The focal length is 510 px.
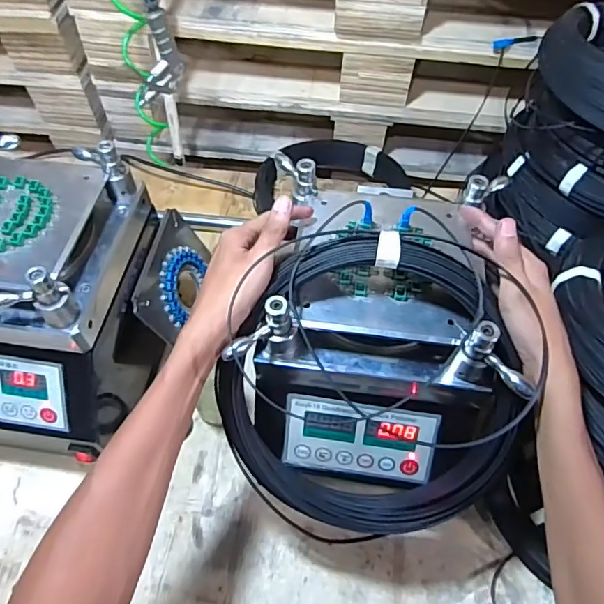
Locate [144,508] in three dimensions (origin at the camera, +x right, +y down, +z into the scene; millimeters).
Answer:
(-120, 157, 389)

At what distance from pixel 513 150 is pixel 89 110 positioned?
83.2 cm

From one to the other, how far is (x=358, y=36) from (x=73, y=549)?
0.803m

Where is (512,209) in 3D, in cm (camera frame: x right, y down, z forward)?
(30.3, -13.3, 73.5)

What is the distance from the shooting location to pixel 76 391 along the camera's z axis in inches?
21.61

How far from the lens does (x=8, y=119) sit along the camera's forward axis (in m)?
1.044

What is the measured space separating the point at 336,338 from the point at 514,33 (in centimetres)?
65.5

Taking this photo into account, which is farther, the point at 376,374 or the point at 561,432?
the point at 376,374

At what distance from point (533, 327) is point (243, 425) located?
0.898ft

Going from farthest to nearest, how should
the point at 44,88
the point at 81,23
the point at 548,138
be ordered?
1. the point at 44,88
2. the point at 81,23
3. the point at 548,138

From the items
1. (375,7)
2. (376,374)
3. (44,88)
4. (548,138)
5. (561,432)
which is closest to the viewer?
(561,432)

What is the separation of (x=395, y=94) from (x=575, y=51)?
34.6 cm

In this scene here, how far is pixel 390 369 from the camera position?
0.470m

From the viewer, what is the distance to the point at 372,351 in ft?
1.570

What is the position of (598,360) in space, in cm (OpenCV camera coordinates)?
(25.9, 5.1, 44.7)

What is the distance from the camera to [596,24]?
2.287ft

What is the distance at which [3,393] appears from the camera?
0.558m

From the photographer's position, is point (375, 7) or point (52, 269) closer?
point (52, 269)

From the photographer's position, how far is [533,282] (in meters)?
0.440

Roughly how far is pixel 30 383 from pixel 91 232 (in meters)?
0.176

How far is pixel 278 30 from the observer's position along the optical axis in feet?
2.783

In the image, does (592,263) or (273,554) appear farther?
(273,554)

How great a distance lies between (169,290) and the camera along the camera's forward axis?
0.664 meters
